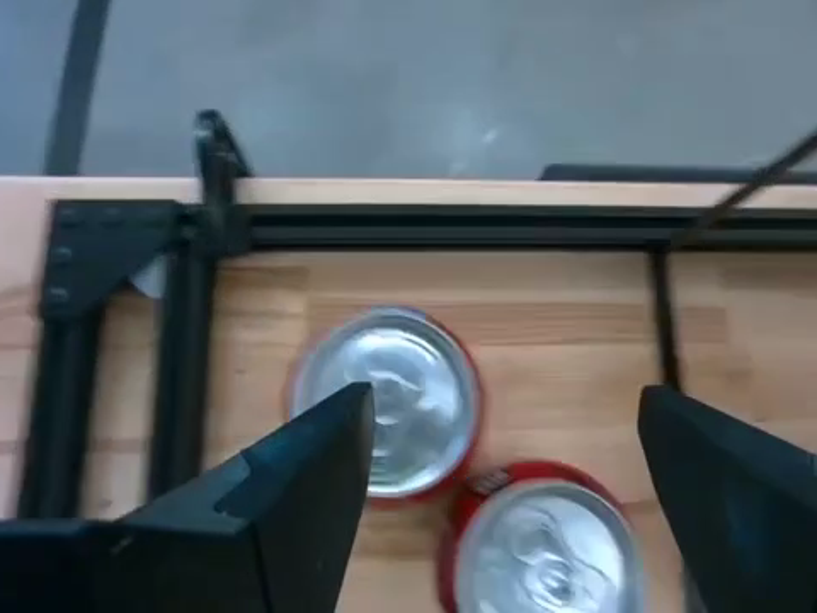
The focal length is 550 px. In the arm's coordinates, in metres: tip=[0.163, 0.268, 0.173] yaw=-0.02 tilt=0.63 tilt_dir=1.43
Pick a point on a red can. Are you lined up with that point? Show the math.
Red can: pixel (538, 552)
Spot straight below the gripper: (476, 428)
Offset right in the picture: about 0.017 m
Offset up in the picture: about -0.035 m
Picture right, in the arm's axes = (cos(yaw), sin(yaw)) = (cos(-0.02), sin(-0.02)) = (1.000, -0.020)
Picture up, in the arm's axes = (-sin(yaw), cos(yaw)) = (0.020, 1.000)
Move = offset right * picture right + offset up * picture up = 0.017 * (1.000, -0.020) + (-0.035) * (0.020, 1.000) = (0.016, -0.035) m
New position = tip + move = (0.163, 0.268) + (0.016, -0.035) = (0.179, 0.233) m
Distance to move = sqrt(0.016^2 + (-0.035)^2) = 0.038 m
Lined up (within 0.02 m)? 0.038 >= 0.02, so no
